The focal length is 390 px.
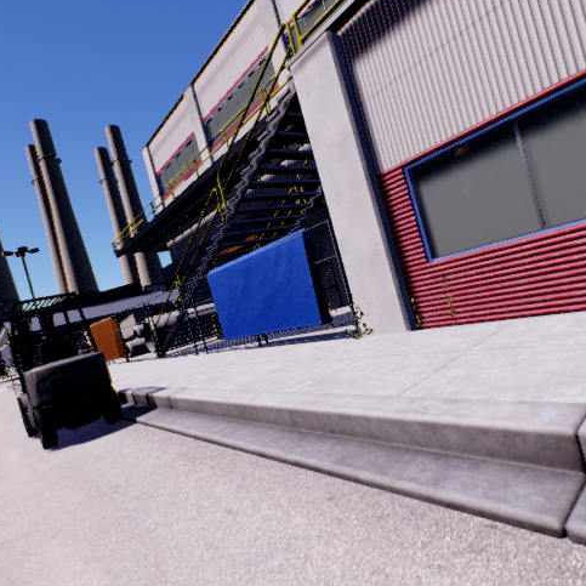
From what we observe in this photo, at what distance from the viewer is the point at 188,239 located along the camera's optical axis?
28046mm

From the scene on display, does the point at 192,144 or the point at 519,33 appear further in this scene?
the point at 192,144

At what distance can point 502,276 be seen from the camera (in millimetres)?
5203

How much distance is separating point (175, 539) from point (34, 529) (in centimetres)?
150

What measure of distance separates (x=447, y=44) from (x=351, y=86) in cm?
159

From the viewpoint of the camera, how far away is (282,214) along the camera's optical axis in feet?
59.3

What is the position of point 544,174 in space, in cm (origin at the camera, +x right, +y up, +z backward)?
(302, 143, -476)

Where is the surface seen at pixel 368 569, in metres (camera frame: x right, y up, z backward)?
(0.33, -1.20, -1.69)

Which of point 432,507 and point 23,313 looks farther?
point 23,313

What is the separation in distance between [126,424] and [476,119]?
650 cm

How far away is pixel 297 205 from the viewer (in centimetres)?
1122

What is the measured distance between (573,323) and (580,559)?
9.59 ft

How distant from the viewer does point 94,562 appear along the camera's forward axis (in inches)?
90.3

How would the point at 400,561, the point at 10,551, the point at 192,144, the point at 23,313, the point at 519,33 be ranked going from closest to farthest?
the point at 400,561 → the point at 10,551 → the point at 519,33 → the point at 23,313 → the point at 192,144

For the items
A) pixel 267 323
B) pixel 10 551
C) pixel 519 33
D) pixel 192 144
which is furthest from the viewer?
pixel 192 144

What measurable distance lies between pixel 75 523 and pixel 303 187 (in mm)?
10226

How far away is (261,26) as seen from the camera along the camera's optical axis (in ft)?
60.8

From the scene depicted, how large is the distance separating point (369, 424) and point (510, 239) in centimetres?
363

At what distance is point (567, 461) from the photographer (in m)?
1.89

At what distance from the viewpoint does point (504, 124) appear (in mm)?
4934

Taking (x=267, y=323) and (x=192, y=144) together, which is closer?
(x=267, y=323)

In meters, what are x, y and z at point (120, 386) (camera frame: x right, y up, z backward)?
(-3.73, -2.02, -8.30)

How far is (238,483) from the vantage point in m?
2.84
